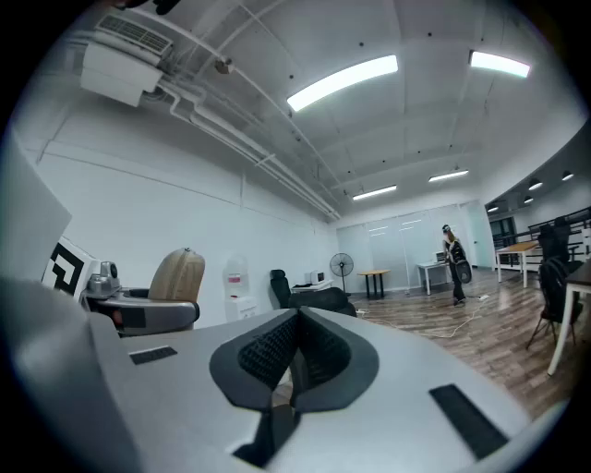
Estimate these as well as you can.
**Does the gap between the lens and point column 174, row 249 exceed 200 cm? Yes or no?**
No

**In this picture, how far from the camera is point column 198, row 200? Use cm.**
153.1 cm

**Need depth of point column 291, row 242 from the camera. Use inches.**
120.4 in

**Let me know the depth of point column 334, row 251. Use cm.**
489.4 cm

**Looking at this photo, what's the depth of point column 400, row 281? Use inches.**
145.6 in

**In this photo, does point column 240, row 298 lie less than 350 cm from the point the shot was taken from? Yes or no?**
Yes

